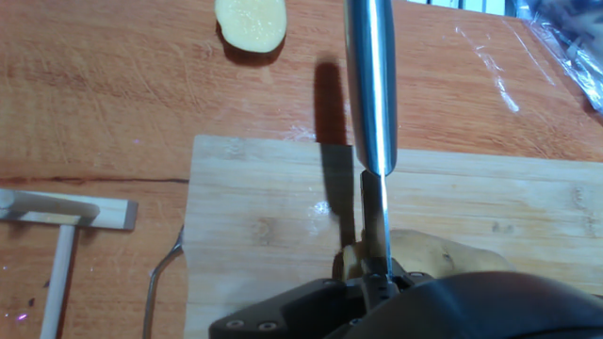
Compute the depth difference, the spot at pixel [40, 146] minus the potato at pixel [443, 256]. Measure in centimetres.
6.1 centimeters
Distance to the spot at pixel [285, 30] exceeds distance to the spot at pixel [383, 60] by how much, in centimetres?
12.9 centimeters
Which of the spot at pixel [418, 24] and the board at pixel [264, 207] is the camera farther from?
The spot at pixel [418, 24]
Measure how far the board at pixel [264, 207] and the potato at pixel [443, 256] are from each other. Measure in centimetres.
11.9 centimeters
Find the distance between the spot at pixel [412, 260] and the camera. Measure in centimetres.
23.6 centimeters
In the actual world, the spot at pixel [285, 30] is how far from the spot at pixel [149, 311], in centimetres?
21.9 centimeters
